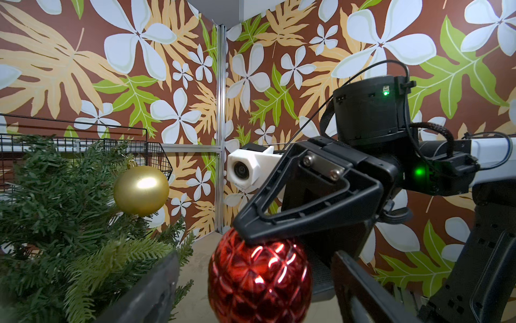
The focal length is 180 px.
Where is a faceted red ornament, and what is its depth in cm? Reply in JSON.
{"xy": [258, 276], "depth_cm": 8.0}
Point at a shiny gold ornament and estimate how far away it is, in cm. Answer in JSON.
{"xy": [140, 191], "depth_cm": 20.3}
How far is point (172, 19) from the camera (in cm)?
67.5
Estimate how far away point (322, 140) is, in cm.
14.4
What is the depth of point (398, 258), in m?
0.549
